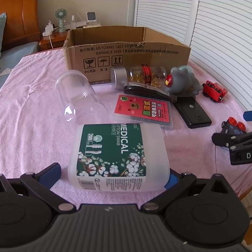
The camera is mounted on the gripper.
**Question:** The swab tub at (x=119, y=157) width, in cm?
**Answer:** That'd be about 8.1 cm.

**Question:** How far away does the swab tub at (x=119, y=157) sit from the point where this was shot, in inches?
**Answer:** Maybe 4.5 in.

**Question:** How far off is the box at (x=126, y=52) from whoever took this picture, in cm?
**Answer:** Depth: 21.9 cm.

